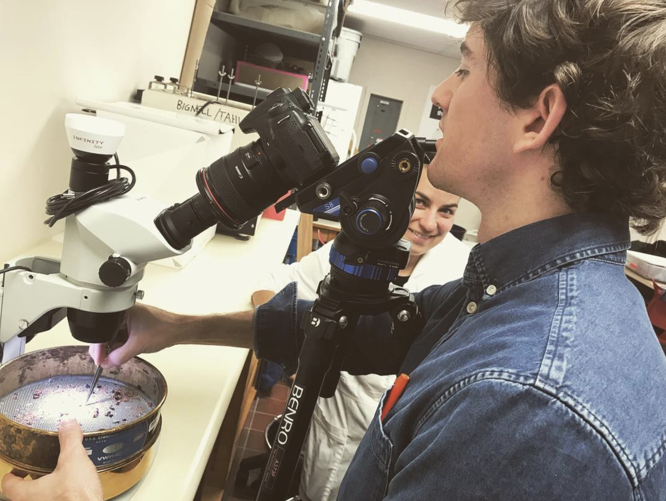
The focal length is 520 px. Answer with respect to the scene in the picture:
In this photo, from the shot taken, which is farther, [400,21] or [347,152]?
[400,21]

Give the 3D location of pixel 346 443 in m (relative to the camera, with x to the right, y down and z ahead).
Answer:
(0.04, 0.54, 1.45)

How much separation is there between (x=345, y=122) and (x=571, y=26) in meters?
3.12

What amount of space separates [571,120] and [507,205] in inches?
5.5

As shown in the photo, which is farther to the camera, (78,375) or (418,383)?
(78,375)

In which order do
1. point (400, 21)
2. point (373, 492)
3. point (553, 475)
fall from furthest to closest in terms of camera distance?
point (400, 21) → point (373, 492) → point (553, 475)

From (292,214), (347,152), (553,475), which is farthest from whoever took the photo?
(347,152)

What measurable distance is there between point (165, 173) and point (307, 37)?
119cm

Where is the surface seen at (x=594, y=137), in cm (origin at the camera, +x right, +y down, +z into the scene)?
(34, -15, 67)

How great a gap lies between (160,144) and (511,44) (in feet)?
3.35

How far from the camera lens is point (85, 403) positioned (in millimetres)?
807

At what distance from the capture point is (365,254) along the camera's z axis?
0.74 meters

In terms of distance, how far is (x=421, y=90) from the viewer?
22.5 feet

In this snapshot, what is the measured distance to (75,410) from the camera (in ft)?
2.58

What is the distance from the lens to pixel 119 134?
0.77 m

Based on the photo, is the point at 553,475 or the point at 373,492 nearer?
the point at 553,475

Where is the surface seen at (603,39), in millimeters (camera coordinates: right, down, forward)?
(354, -276, 674)

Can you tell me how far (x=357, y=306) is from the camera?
76 cm

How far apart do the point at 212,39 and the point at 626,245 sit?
2294mm

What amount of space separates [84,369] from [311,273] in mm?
852

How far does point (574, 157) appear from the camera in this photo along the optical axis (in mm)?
689

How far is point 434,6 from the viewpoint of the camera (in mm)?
4441

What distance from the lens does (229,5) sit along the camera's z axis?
2518mm
